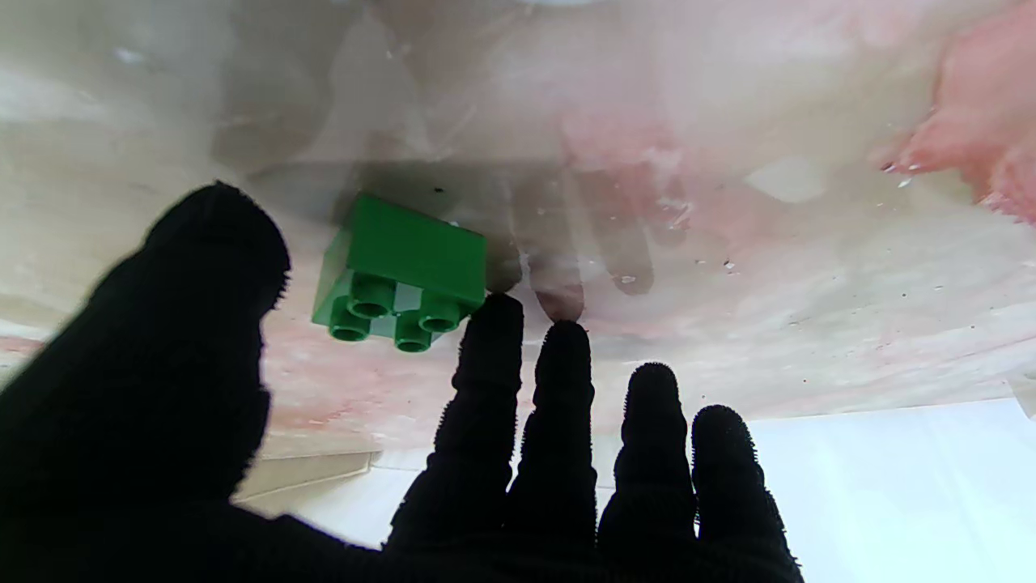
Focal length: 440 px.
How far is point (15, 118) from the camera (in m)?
0.08
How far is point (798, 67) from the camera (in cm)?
8.2
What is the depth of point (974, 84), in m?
0.09
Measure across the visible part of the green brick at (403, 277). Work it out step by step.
Real size ≈ 3.3 cm
Edges: (383, 336), (425, 216)
Size in pixels = √((425 - 383)² + (336 - 216)²) = 127 px
